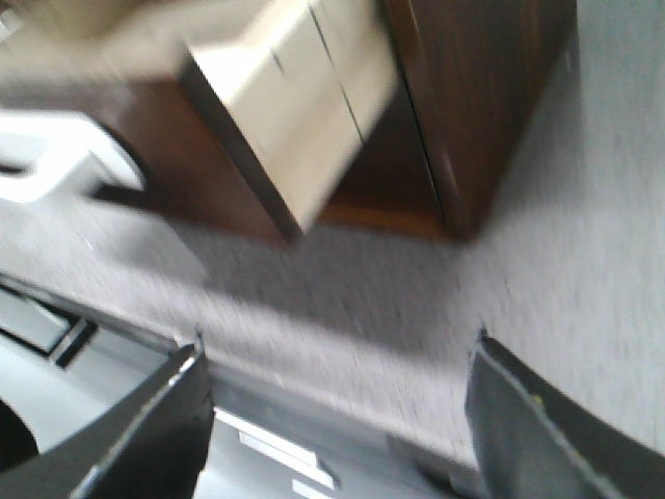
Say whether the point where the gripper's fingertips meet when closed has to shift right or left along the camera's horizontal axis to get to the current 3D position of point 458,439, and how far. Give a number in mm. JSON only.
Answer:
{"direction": "right", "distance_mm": 58}

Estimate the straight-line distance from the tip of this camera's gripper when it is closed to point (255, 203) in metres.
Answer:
0.095

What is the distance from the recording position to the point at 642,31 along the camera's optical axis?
0.398m

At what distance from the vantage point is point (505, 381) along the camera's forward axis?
9.2 cm

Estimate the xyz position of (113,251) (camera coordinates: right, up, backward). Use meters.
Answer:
(-0.204, -0.011, -0.468)

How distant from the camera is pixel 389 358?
0.946ft

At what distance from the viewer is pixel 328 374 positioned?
0.296m

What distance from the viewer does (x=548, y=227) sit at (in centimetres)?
30.9

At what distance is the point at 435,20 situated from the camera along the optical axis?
0.238 m

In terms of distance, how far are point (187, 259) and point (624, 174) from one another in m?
0.322

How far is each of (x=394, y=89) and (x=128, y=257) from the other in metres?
0.307

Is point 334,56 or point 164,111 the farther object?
point 334,56

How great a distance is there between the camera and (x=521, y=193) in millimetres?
334

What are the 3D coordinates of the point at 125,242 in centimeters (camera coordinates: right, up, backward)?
(-19.4, -0.4, -47.0)

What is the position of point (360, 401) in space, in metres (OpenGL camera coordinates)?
(0.013, -0.089, -0.278)

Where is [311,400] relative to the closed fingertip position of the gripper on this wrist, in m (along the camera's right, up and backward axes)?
(-0.015, -0.062, -0.177)

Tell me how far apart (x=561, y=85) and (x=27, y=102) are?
35.5cm

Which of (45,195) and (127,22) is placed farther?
(127,22)

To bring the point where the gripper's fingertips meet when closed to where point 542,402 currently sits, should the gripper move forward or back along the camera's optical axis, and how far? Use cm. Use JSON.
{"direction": "back", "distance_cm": 3.3}

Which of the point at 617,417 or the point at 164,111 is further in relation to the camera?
the point at 617,417

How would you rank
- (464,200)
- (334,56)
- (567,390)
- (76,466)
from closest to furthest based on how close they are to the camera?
(76,466), (334,56), (567,390), (464,200)

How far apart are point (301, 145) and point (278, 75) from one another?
0.027 metres

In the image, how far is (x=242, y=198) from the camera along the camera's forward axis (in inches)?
7.70

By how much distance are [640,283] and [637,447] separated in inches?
8.83

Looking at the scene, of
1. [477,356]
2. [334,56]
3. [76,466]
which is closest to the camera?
[76,466]

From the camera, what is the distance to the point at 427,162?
280 millimetres
